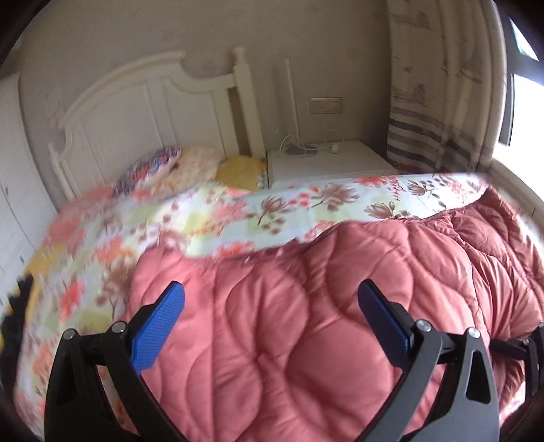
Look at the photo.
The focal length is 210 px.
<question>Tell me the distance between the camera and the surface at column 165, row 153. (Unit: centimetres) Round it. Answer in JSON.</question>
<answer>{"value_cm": 78}</answer>
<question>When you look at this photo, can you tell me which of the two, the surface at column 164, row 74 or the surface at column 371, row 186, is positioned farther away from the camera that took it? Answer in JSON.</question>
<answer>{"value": "surface at column 164, row 74"}</answer>
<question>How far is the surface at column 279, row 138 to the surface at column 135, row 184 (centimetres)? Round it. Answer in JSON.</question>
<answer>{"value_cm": 69}</answer>
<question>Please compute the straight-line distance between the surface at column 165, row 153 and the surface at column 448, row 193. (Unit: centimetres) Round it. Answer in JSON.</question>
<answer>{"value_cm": 97}</answer>
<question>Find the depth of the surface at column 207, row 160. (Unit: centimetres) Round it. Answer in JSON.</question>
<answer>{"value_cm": 87}</answer>
